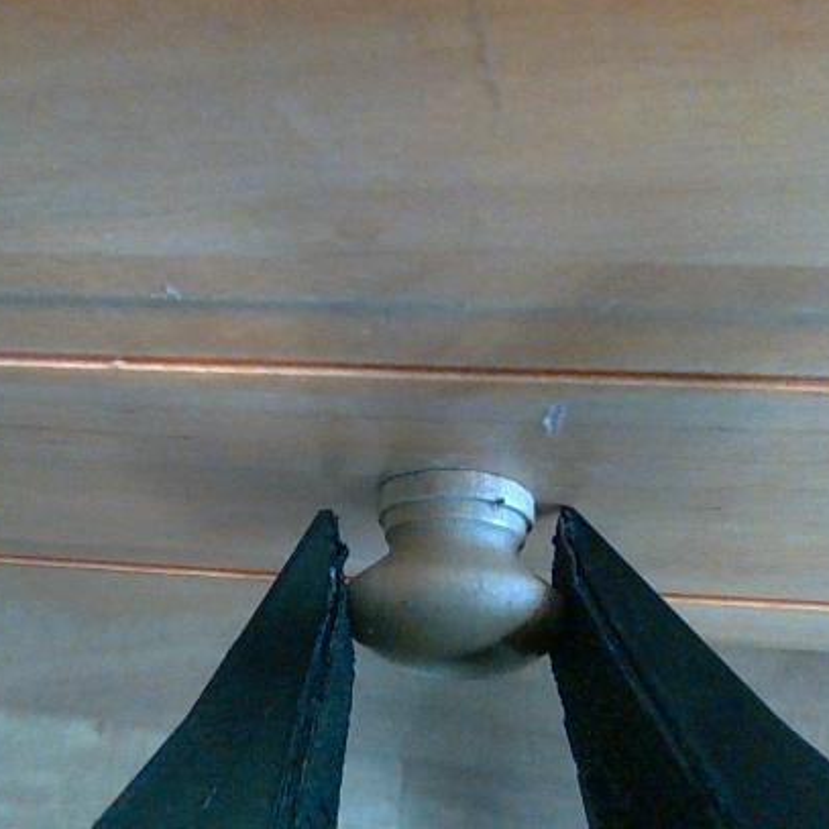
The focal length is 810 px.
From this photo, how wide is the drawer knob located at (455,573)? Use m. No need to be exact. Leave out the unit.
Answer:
0.02
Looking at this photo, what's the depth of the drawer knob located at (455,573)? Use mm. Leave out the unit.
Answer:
85
